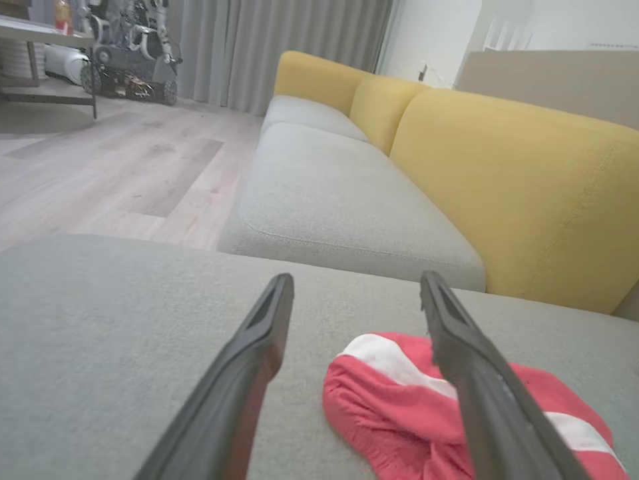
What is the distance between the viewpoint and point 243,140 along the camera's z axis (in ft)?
8.121

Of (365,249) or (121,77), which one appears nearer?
(365,249)

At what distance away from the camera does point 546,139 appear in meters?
0.657

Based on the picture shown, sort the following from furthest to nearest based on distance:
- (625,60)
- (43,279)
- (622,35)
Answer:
(622,35), (625,60), (43,279)

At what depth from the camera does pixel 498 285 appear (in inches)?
27.76

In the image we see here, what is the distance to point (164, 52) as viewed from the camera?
112.19 inches

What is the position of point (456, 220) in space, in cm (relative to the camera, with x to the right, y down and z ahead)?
(39.8, -5.8, 91.6)

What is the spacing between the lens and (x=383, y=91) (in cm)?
183.5

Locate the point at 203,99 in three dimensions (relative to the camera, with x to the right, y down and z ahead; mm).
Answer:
(-1149, -1399, 3422)

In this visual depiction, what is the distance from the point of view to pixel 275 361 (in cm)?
8.5

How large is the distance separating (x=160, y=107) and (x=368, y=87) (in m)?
1.702

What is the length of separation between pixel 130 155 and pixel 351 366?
182.6 cm

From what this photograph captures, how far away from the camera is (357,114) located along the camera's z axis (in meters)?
2.377

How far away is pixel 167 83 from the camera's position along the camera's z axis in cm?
290.4

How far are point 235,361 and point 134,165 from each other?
5.827ft

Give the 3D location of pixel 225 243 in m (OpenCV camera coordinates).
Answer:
(-0.173, 0.007, 0.628)

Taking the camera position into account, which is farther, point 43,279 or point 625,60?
point 625,60

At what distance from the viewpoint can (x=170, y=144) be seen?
1.997 meters

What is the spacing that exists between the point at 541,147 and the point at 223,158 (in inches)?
67.40

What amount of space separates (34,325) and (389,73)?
3152 millimetres

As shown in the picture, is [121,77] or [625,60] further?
[121,77]

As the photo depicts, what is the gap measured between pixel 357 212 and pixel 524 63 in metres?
1.080

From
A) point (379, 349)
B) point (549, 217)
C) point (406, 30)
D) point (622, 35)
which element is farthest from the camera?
point (406, 30)
